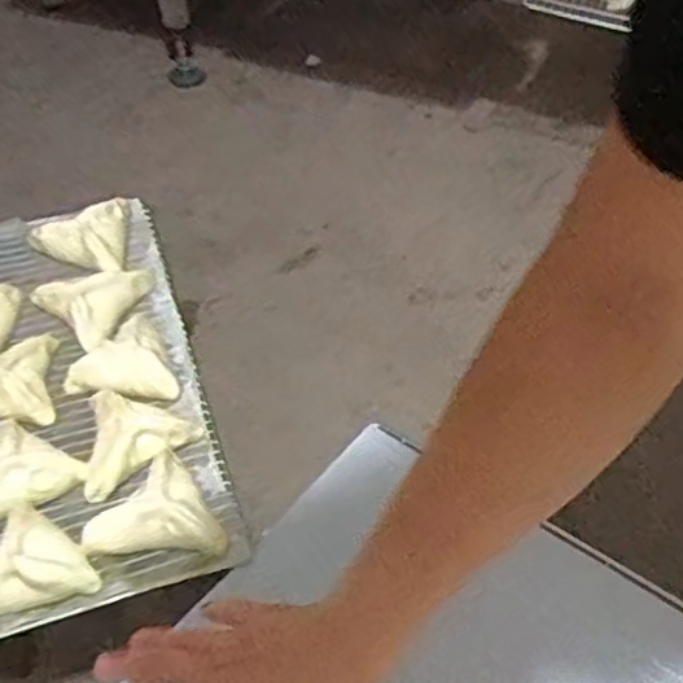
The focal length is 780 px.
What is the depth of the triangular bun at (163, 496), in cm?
63.7
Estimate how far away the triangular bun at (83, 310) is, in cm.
81.9
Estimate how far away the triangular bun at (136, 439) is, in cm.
70.1
